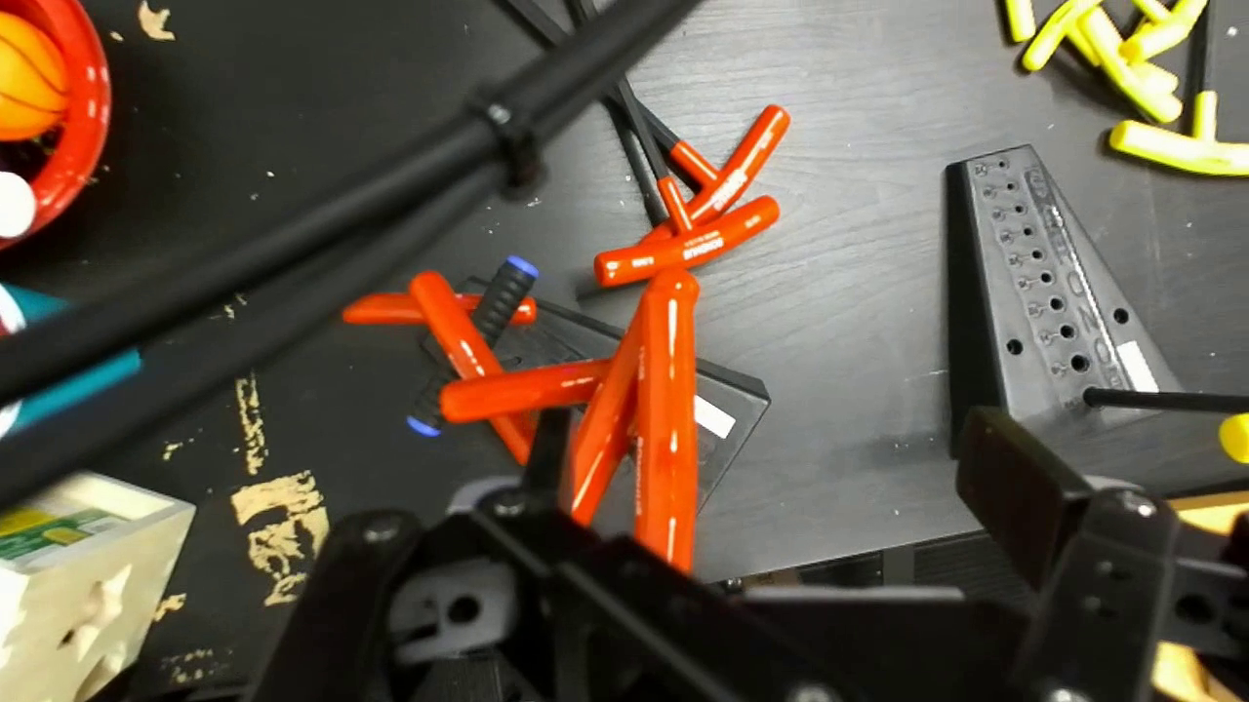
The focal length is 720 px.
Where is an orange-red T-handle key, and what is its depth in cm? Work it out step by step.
Position in the image: (665, 313)
Opposite edges: (636, 420), (694, 421)
Size in the image = sqrt((694 - 636)^2 + (421 - 420)^2) = 58 px
Physical size: about 1.6 cm
Distance = focal length * physical size / size in the image = 720 * 1.6 / 58 = 19.9 cm
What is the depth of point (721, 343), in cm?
47.6
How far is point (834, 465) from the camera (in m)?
0.484
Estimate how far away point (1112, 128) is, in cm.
50.8
